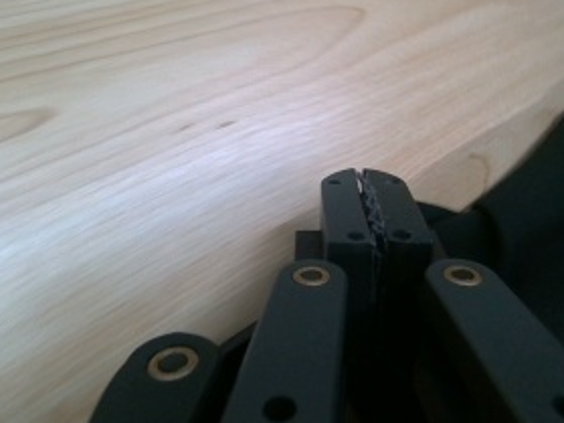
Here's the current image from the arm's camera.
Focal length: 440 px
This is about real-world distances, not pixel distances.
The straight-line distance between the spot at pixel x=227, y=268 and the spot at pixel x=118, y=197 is 3.0 cm.
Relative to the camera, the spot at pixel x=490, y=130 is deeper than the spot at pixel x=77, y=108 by 5.0 cm.
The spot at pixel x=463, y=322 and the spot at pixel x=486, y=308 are 0.6 cm apart.
